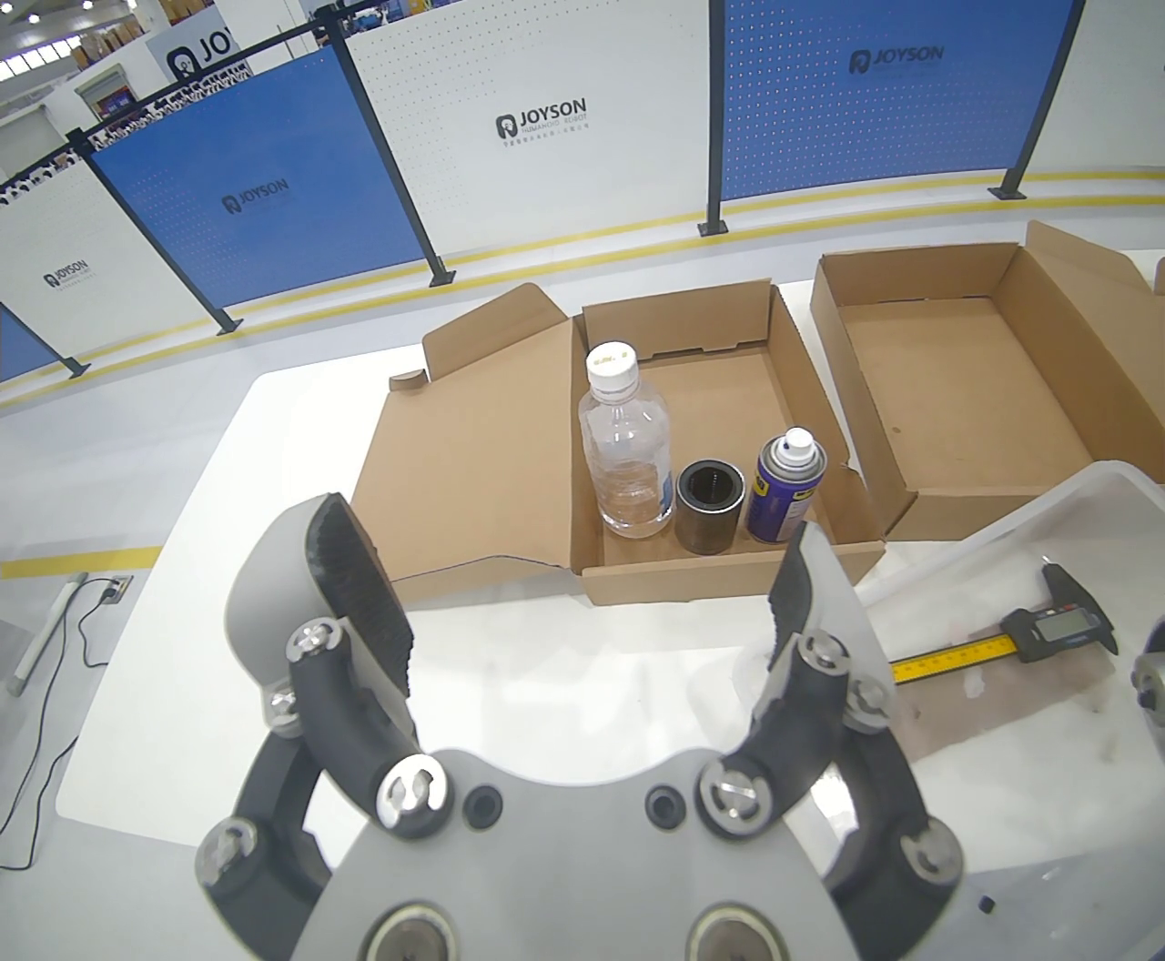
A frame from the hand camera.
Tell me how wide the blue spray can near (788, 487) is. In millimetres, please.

42

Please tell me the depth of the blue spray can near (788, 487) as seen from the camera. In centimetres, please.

29.5

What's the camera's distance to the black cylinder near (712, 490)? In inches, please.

13.2

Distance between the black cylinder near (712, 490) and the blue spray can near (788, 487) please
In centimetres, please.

5.7

